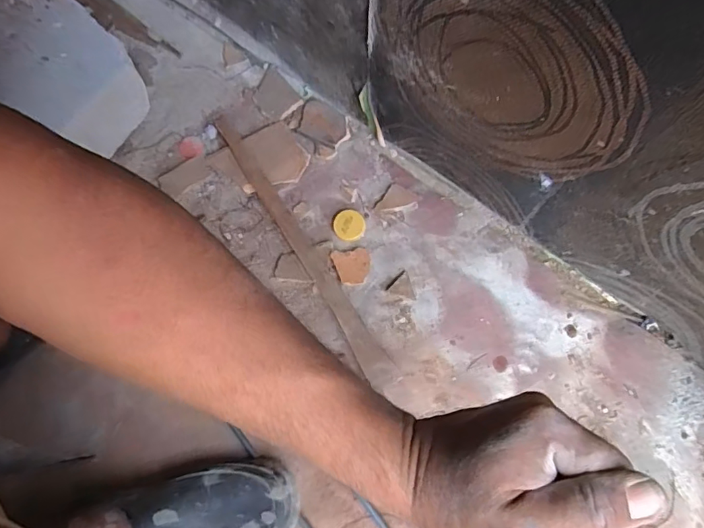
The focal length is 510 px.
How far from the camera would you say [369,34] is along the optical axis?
1.653ft

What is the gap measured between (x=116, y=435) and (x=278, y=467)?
19.6 centimetres

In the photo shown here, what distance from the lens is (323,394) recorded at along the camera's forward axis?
26.3 centimetres

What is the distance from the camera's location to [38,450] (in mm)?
572

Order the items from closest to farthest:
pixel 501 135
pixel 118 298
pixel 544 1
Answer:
pixel 118 298, pixel 544 1, pixel 501 135

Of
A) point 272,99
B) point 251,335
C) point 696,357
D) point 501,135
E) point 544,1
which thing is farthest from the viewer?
point 272,99

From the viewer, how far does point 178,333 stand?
23.9cm

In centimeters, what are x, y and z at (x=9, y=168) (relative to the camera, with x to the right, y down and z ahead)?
(-14.1, -3.9, 20.9)

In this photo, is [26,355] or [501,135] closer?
[501,135]

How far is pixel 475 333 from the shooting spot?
606 mm

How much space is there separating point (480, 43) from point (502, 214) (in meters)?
0.25

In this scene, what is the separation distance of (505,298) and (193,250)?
0.45m

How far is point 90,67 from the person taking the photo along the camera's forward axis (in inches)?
24.01

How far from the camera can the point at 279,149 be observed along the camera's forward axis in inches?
26.04

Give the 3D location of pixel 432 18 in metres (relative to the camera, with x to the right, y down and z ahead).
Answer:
(0.069, -0.209, 0.434)

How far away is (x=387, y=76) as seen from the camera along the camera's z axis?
545mm

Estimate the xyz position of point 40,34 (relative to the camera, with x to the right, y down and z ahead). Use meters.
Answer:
(-0.381, -0.281, 0.625)

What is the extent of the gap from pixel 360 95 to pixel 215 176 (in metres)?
0.22

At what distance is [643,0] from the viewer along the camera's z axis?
0.30 m

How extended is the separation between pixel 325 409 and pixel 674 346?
50.3cm

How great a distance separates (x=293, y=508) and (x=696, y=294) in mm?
453

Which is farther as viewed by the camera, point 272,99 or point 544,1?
point 272,99

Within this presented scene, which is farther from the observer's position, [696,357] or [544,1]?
[696,357]
